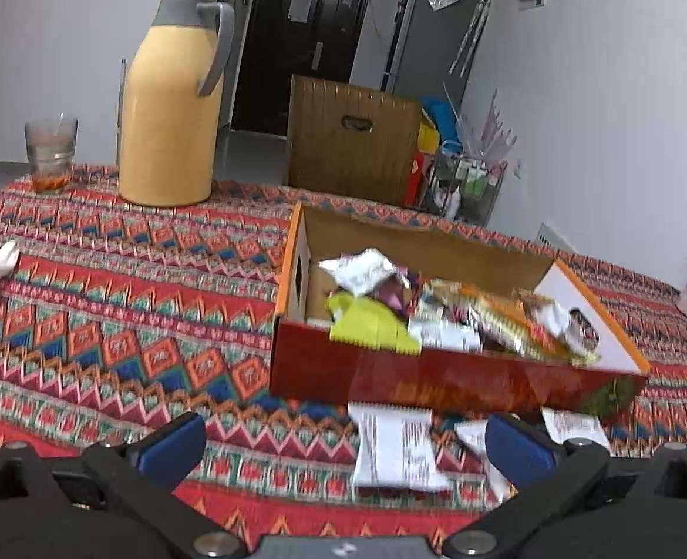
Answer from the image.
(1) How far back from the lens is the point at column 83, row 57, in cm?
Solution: 222.0
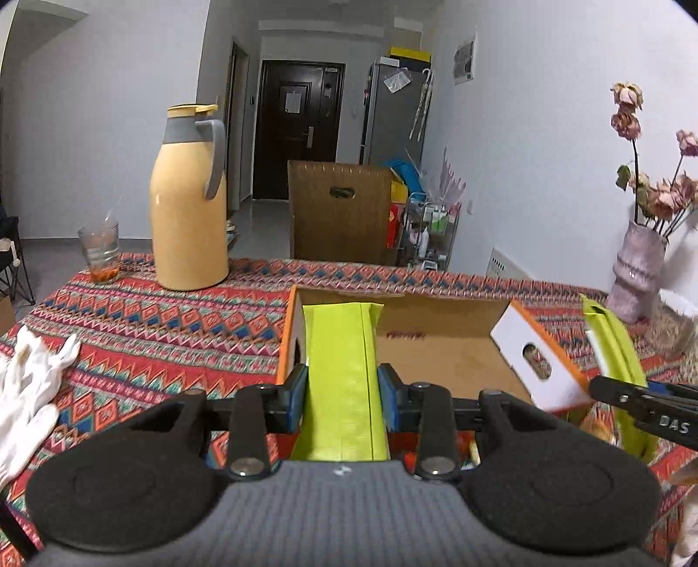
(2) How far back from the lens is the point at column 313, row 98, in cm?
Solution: 407.7
